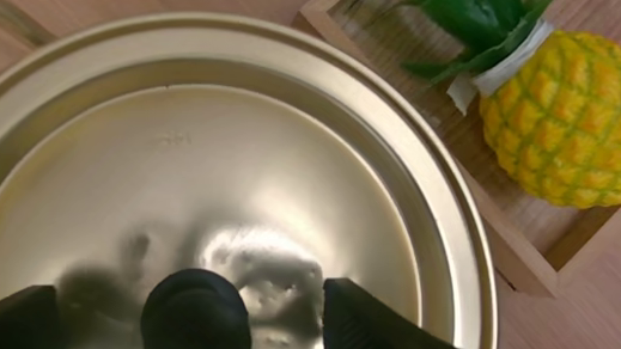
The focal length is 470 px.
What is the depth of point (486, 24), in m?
0.165
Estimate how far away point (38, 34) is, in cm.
13.0
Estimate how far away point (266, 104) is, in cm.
13.8
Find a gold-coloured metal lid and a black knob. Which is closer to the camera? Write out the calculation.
Gold-coloured metal lid: at (157, 146), depth: about 13.3 cm
Black knob: at (194, 325), depth: about 10.2 cm
Compare the depths: 10.2 < 13.3
Closer to the camera: black knob
